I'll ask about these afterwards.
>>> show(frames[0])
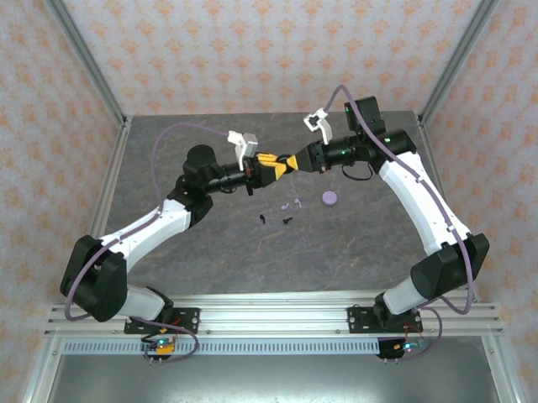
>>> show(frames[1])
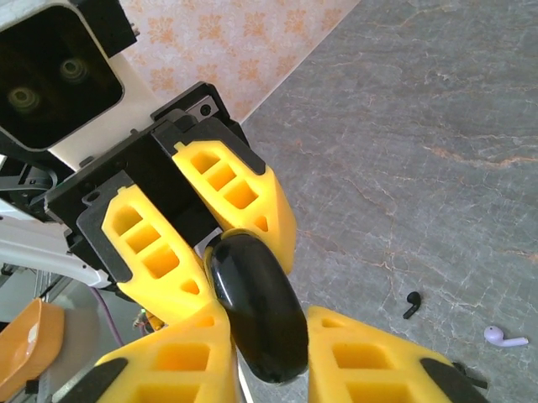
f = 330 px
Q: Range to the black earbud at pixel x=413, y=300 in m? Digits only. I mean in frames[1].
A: 0.357
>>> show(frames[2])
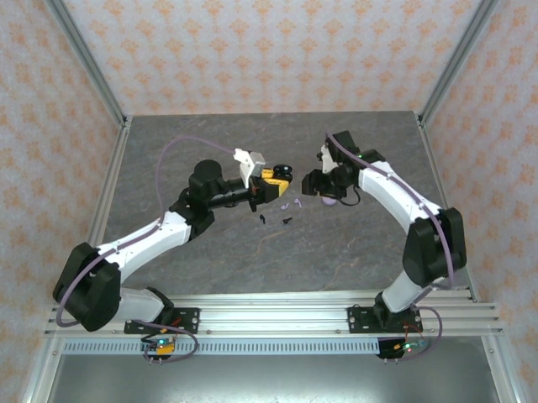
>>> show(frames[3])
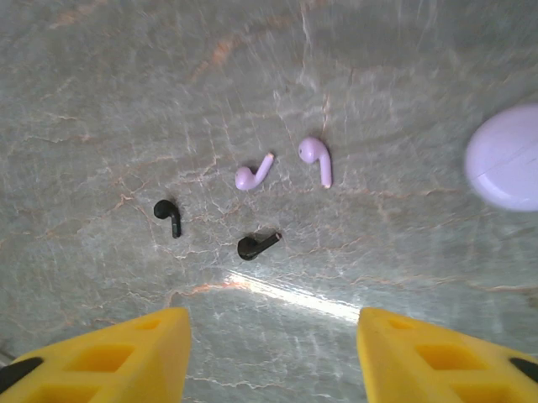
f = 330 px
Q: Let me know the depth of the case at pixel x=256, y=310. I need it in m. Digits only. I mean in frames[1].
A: 0.086
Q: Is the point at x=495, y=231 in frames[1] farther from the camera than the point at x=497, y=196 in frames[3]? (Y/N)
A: Y.
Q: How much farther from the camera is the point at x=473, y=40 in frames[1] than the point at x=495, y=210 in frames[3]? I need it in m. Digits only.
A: 0.294
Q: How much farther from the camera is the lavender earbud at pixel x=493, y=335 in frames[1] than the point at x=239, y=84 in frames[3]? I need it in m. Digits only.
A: 0.082
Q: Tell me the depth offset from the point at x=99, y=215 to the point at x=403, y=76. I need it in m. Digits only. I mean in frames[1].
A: 0.389
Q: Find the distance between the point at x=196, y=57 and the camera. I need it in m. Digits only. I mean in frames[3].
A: 0.234
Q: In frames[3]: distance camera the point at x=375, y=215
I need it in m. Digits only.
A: 0.198
